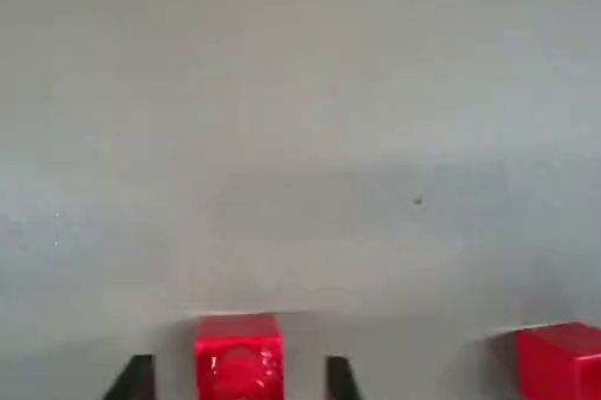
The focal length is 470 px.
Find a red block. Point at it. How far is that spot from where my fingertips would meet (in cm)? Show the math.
Where the fingertips would meet: at (241, 375), depth: about 15.6 cm
Red block: at (238, 349), depth: about 16.8 cm
Forward = object depth - fingertip depth = 16.8 - 15.6 = 1.2 cm
Right of the fingertips: about -0.2 cm
Down from the fingertips: about -0.6 cm
Straight-line distance = sqrt(forward^2 + right^2 + down^2) = sqrt(1.2^2 + (-0.2)^2 + (-0.6)^2) = 1.4 cm
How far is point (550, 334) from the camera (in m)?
0.197
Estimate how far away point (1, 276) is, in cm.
19.3
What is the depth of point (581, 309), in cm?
21.0
